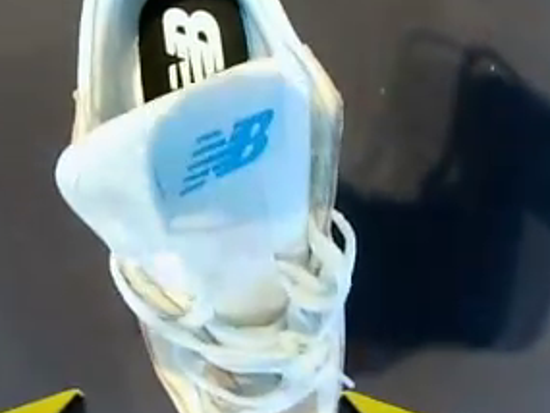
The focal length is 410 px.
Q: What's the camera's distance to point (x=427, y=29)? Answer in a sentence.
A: The z-distance from the camera to point (x=427, y=29) is 0.244 m.
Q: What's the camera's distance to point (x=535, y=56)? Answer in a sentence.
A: The z-distance from the camera to point (x=535, y=56) is 0.251 m.
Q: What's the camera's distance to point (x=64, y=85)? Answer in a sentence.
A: The z-distance from the camera to point (x=64, y=85) is 0.227 m.
